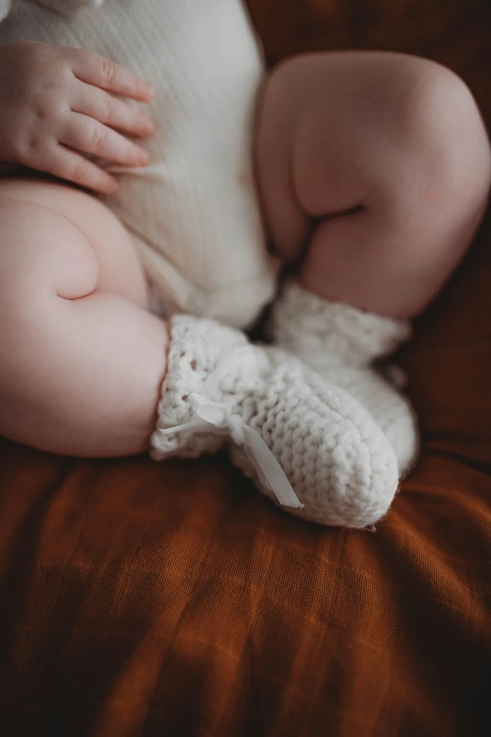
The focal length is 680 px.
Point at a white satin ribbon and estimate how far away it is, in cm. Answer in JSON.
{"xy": [240, 437], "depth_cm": 24.1}
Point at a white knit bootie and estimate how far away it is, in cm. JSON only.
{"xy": [274, 424], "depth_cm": 24.0}
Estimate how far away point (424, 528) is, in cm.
23.7
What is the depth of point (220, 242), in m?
0.266
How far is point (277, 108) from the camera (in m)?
0.265
